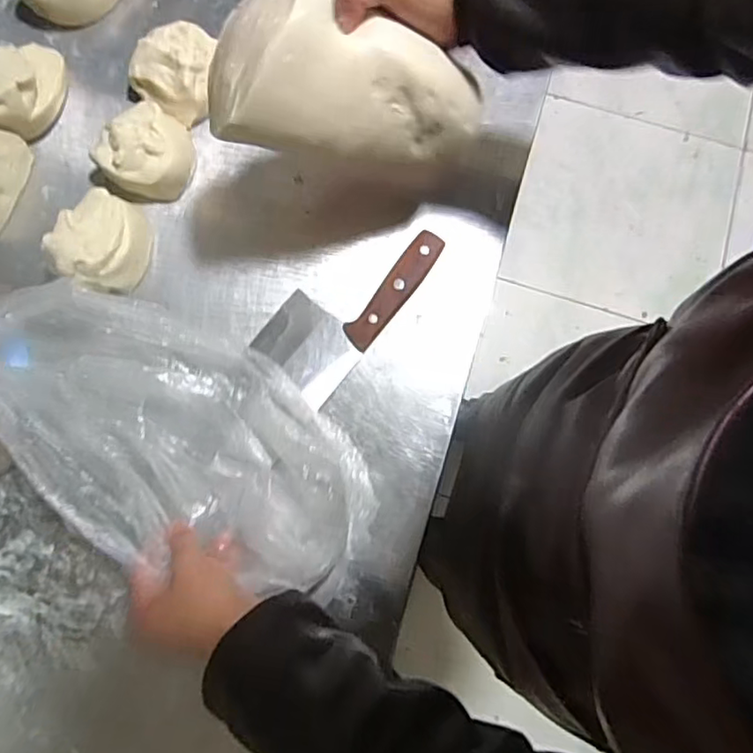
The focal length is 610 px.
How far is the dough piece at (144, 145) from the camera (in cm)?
57.6
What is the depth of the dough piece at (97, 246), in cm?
55.3
